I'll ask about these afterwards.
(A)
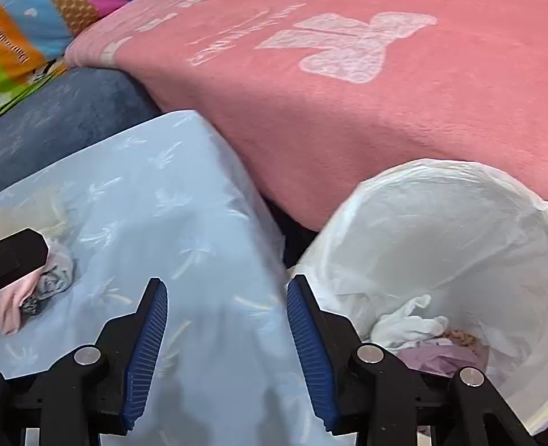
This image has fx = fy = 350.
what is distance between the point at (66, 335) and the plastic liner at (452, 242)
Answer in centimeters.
The point at (66, 335) and the plastic liner at (452, 242) are 40.2 centimetres apart.
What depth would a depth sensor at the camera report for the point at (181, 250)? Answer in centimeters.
In camera coordinates, the point at (181, 250) has a depth of 32.1 centimetres.
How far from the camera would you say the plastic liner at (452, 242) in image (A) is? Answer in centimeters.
The depth of the plastic liner at (452, 242) in image (A) is 35.3 centimetres.
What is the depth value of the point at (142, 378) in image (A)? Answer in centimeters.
From where the picture was taken, the point at (142, 378) in image (A) is about 8.1 centimetres away.
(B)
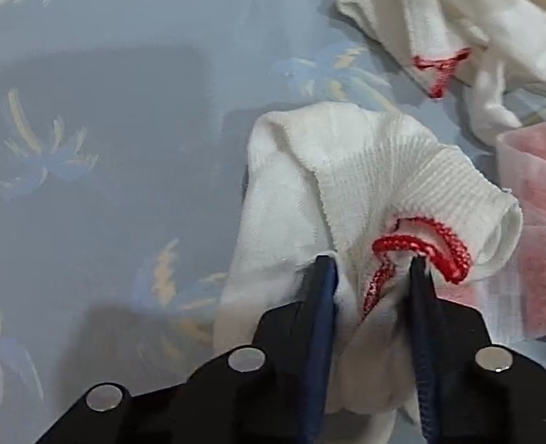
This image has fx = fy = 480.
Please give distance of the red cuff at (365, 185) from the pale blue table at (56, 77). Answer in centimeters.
The segment joining the red cuff at (365, 185) and the pale blue table at (56, 77) has a length of 12.8 centimetres.
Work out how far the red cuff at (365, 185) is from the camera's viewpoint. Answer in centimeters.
The picture puts the red cuff at (365, 185) at a depth of 13.1 centimetres.
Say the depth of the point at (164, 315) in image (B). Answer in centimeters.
The picture puts the point at (164, 315) in image (B) at a depth of 14.1 centimetres.
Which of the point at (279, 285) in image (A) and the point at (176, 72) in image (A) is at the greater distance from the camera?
In terms of distance to the camera, between the point at (279, 285) in image (A) and the point at (176, 72) in image (A) the larger belongs to the point at (176, 72) in image (A).
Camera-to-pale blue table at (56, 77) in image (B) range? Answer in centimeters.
The range from the camera to the pale blue table at (56, 77) in image (B) is 16.9 centimetres.
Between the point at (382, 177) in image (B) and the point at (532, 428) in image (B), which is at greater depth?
Checking the point at (382, 177) in image (B) against the point at (532, 428) in image (B), the farther from the camera turns out to be the point at (382, 177) in image (B).
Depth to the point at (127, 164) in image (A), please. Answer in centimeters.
Along the camera's viewing axis, the point at (127, 164) in image (A) is 43.7 centimetres out.
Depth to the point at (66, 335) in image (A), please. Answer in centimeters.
The estimated depth of the point at (66, 335) in image (A) from the camera is 27.5 centimetres.
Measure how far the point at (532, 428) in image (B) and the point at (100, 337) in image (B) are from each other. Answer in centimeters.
Measured in 3D, the distance from the point at (532, 428) in image (B) to the point at (100, 337) in image (B) is 12.0 centimetres.
